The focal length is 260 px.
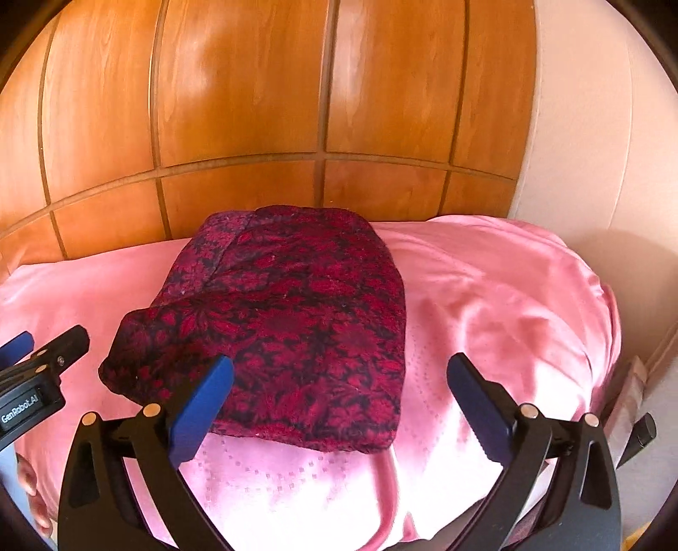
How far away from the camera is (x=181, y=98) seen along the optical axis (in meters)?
0.371

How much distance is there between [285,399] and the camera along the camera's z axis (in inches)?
5.44

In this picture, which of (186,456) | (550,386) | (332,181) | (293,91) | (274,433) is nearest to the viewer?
(186,456)

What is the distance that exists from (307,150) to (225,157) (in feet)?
0.627

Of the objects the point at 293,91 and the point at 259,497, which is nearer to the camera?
the point at 259,497

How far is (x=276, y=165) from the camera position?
1.815ft

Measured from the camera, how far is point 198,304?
149mm

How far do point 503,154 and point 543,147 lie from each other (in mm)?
168

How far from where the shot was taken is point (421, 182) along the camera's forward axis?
2.240 ft

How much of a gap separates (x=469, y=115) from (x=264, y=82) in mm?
544

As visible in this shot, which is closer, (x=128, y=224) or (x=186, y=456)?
(x=186, y=456)

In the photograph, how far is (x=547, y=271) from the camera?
43.7 centimetres

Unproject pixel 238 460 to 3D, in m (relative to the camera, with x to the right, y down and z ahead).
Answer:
(-0.079, 0.133, 0.162)

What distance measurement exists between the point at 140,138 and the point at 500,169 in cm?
103.7

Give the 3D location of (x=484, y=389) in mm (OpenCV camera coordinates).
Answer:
(52, 36, 80)

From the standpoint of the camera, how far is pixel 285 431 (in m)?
0.134

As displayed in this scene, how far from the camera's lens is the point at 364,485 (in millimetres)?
159

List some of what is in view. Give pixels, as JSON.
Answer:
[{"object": "pink sheet", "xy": [508, 305]}, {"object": "pale wall", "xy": [593, 127]}, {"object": "garment", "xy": [296, 322]}]
